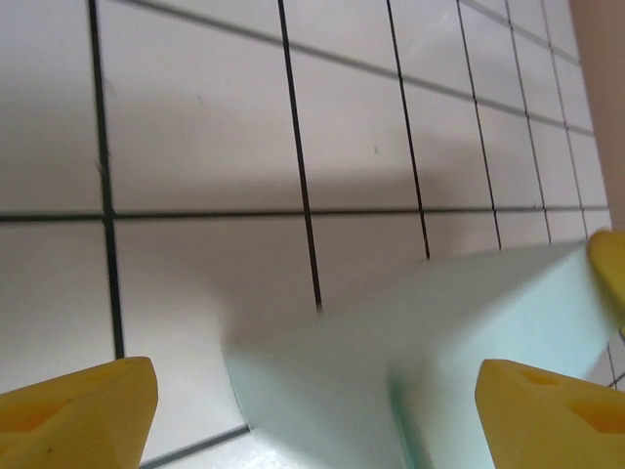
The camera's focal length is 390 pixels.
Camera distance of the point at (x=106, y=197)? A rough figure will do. approx. 16 cm
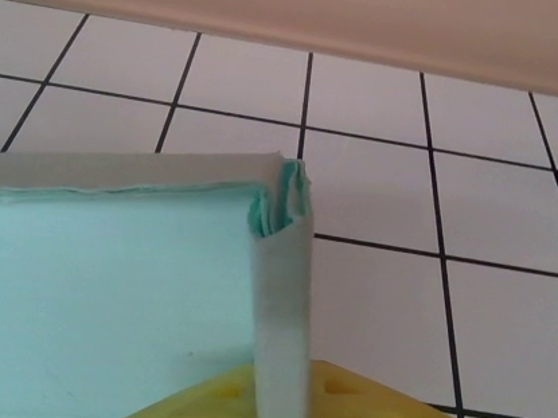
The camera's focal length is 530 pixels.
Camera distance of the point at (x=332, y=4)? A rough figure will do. approx. 47 cm
